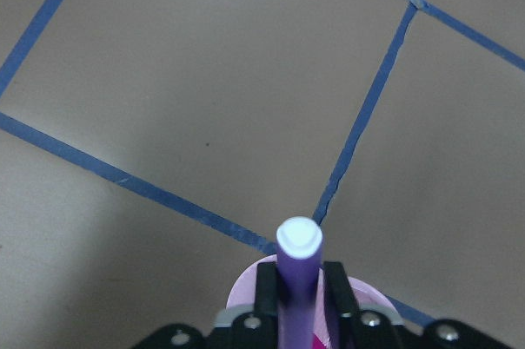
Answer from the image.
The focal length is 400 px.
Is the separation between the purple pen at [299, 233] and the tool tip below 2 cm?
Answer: no
